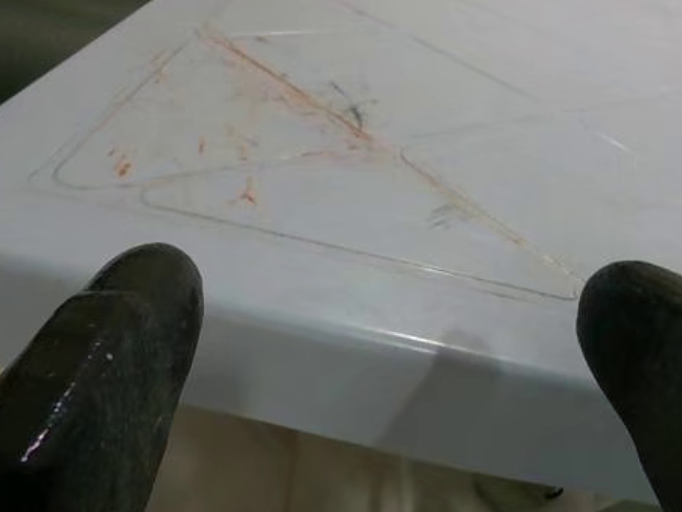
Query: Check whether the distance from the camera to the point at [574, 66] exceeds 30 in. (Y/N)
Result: N
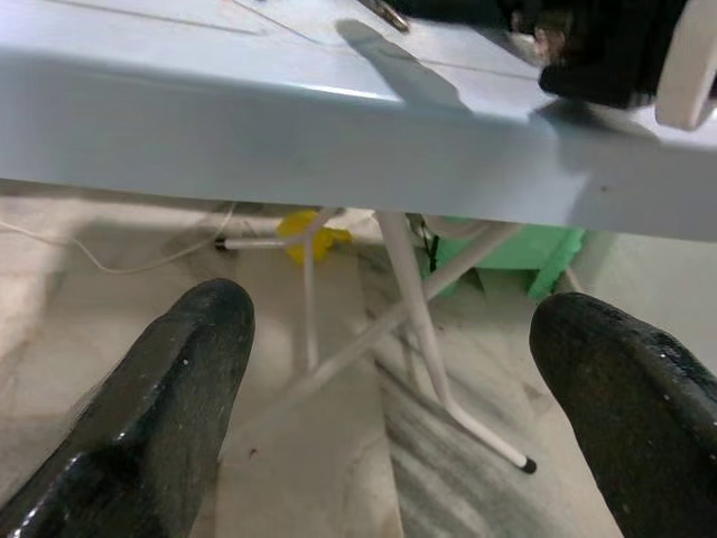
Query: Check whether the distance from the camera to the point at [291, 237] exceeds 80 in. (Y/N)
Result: N
